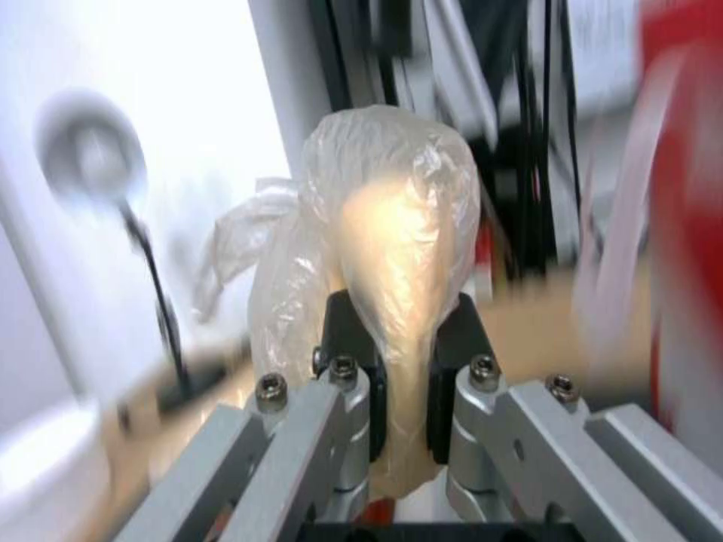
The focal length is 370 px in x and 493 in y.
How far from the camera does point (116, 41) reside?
2.416 feet

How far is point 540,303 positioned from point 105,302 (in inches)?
42.76

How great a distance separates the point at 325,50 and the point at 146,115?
1.311 feet

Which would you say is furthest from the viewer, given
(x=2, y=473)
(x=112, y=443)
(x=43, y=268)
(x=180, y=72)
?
(x=43, y=268)

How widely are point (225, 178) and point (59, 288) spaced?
655 millimetres

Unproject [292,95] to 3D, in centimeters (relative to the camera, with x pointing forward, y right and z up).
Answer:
(77.2, -14.7, 27.9)

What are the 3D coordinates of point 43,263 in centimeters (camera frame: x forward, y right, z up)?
(101.7, -89.5, 1.6)

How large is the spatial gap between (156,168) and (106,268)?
311mm

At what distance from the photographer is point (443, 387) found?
97 mm

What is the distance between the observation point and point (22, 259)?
40.27 inches

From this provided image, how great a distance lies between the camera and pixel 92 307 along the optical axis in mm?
1030

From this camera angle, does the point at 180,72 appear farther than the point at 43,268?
No

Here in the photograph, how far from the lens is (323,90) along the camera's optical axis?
0.89 meters

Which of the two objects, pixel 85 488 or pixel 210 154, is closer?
pixel 85 488

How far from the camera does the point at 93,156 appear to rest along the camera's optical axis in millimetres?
535

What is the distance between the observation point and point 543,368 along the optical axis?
40.1 cm

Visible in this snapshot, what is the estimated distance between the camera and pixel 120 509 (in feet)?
1.52

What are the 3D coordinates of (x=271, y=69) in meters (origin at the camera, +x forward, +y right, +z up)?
(0.715, -0.178, 0.297)

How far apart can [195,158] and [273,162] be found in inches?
7.27

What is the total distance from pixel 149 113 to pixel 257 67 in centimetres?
27.4

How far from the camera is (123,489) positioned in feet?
1.61

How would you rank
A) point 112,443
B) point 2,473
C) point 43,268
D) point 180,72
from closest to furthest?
point 2,473
point 112,443
point 180,72
point 43,268

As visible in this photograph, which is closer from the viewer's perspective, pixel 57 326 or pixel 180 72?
pixel 180 72
